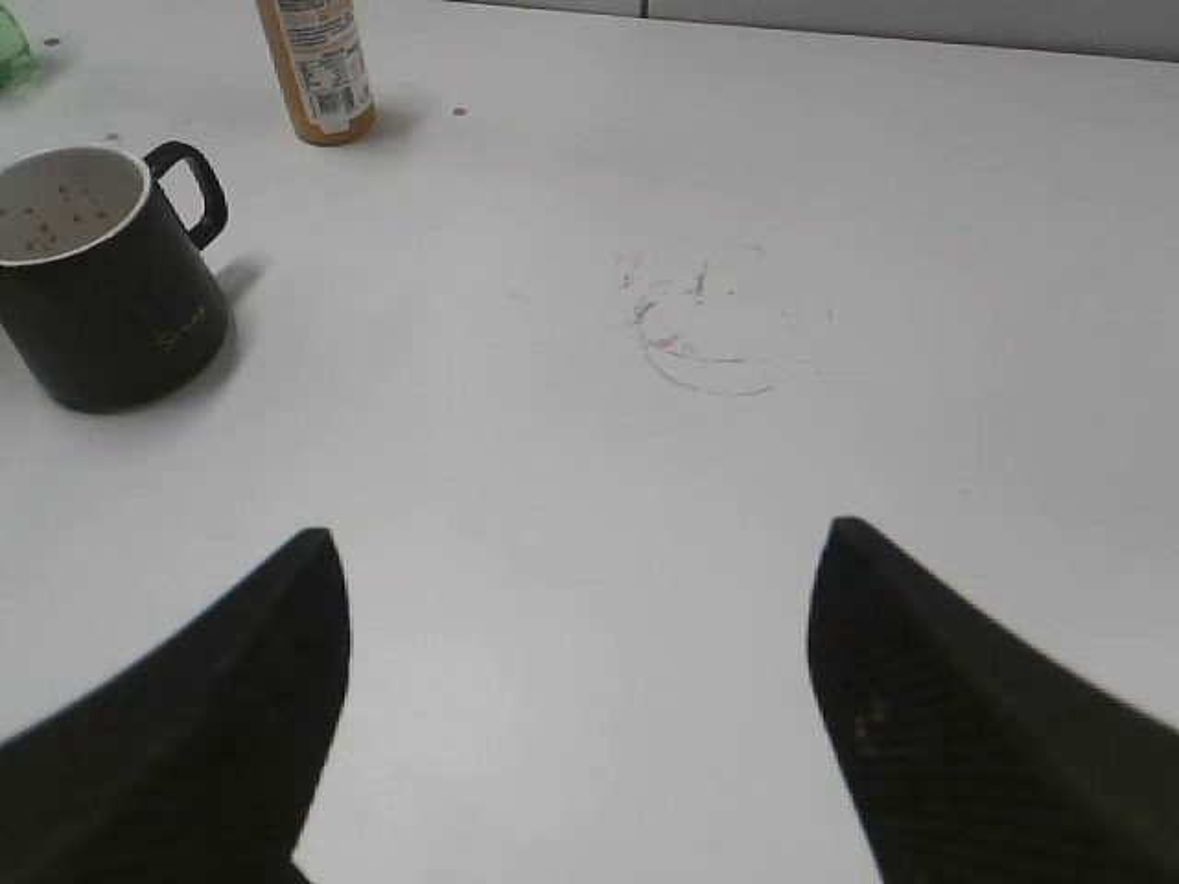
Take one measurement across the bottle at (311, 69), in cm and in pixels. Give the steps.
Actual span ≈ 4.7 cm
Opposite edges: (279, 76), (362, 59)
Apparent span = √((362 − 279)² + (76 − 59)²) = 85 px
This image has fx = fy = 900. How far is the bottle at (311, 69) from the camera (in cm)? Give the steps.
Depth = focal length × actual span / apparent span = 900 × 4.7 / 85 = 49.8 cm
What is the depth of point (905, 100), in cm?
56.3
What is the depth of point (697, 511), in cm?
37.5
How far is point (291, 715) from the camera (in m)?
0.10
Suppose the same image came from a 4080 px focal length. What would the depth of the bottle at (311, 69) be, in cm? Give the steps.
Depth = focal length × actual span / apparent span = 4080 × 4.7 / 85 = 225.6 cm
